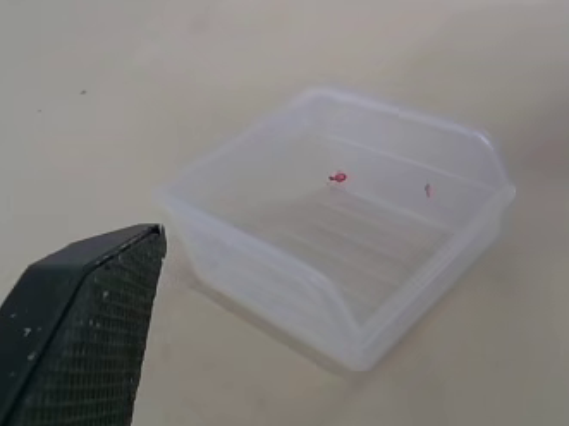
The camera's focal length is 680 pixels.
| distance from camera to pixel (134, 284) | 9 centimeters |
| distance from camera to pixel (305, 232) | 30 centimeters |
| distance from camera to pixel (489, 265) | 25 centimeters |
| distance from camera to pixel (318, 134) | 34 centimeters |
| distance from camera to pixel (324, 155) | 34 centimeters |
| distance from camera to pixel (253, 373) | 24 centimeters |
